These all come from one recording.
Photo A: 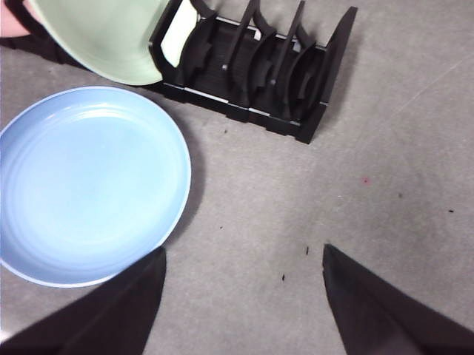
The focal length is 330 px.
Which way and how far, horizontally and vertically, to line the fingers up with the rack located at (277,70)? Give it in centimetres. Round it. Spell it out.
Right three centimetres and up five centimetres
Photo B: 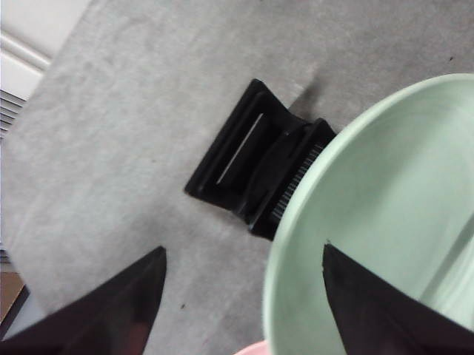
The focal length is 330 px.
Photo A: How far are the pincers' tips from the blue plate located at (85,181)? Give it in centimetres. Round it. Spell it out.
Twenty-seven centimetres
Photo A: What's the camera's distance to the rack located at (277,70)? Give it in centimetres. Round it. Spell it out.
Thirty centimetres
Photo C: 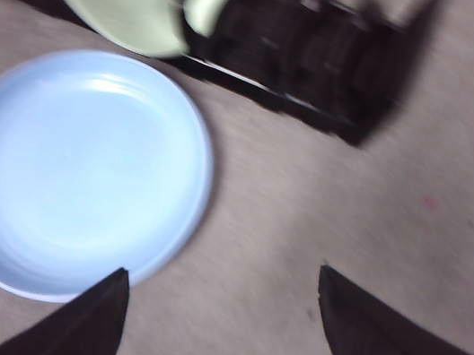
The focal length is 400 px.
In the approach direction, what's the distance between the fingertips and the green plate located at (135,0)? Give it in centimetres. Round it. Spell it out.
Twenty-five centimetres
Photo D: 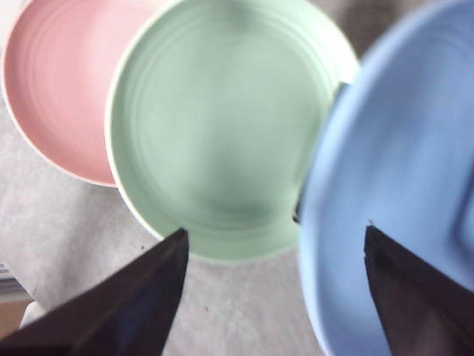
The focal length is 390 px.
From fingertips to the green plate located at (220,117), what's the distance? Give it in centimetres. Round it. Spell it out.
Eighteen centimetres
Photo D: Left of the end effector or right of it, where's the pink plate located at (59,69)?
Left
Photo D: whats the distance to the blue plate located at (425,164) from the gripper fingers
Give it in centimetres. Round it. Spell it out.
Thirteen centimetres
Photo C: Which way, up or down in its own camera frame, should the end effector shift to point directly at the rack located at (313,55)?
Up
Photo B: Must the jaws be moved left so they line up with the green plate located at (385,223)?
No
